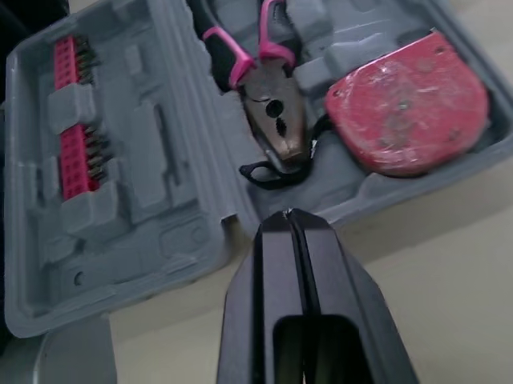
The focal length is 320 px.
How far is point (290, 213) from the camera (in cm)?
8.7
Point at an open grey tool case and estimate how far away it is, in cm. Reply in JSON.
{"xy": [152, 168], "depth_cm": 16.3}
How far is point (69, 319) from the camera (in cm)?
14.3
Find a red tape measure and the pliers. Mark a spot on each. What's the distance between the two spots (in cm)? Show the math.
Red tape measure: at (409, 100), depth ≈ 12.3 cm
Pliers: at (276, 120), depth ≈ 14.9 cm
Gap across the image ≈ 5.1 cm
Depth gap = 14.9 - 12.3 = 2.6 cm
Total distance = sqrt(gap across the image^2 + depth gap^2) = sqrt(5.1^2 + 2.6^2) = 5.7 cm
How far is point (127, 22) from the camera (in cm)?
21.1
